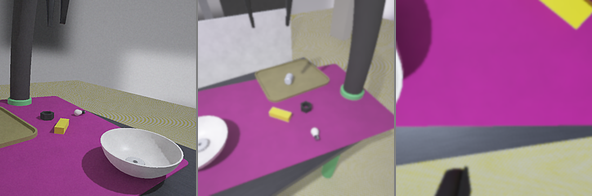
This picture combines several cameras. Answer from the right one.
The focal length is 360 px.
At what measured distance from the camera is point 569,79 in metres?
0.424

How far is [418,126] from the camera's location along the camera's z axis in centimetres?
50.0

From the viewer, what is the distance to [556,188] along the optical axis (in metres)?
1.706

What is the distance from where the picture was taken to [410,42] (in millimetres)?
430

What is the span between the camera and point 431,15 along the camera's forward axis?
406 mm

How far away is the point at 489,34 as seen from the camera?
0.408 m
